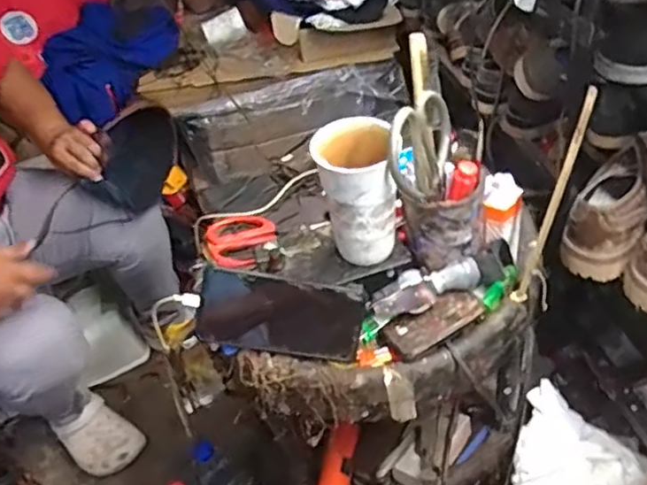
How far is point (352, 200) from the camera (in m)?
0.584
